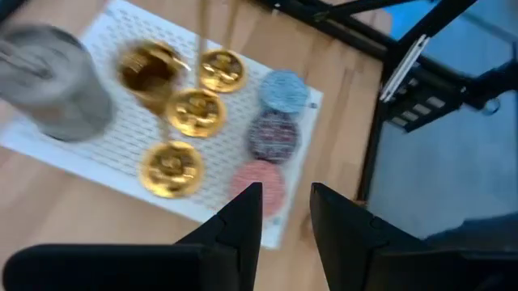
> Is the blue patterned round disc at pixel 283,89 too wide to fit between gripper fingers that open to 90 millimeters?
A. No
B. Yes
A
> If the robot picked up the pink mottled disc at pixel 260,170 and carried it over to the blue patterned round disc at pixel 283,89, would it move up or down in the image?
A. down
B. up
B
